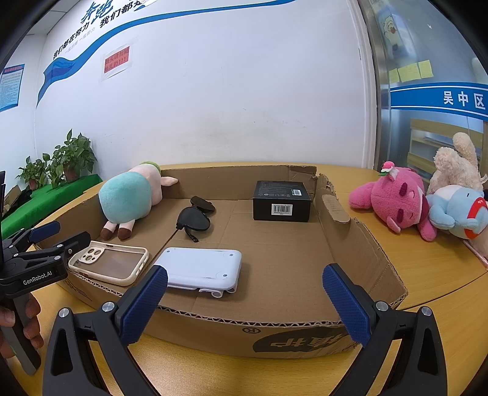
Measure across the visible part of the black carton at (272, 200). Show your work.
Actual size ≈ 10.0 cm
Edge pixels: (252, 200), (310, 202)
Size in pixels = sqrt((310 - 252)^2 + (202 - 200)^2) = 58 px
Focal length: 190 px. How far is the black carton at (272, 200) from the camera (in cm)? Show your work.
Distance = focal length * actual size / size in pixels = 190 * 10.0 / 58 = 32.8 cm
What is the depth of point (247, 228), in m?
0.317
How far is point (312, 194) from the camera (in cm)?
39.5
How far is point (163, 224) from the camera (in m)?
0.337
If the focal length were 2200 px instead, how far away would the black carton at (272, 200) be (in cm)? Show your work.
Distance = focal length * actual size / size in pixels = 2200 * 10.0 / 58 = 379.3 cm
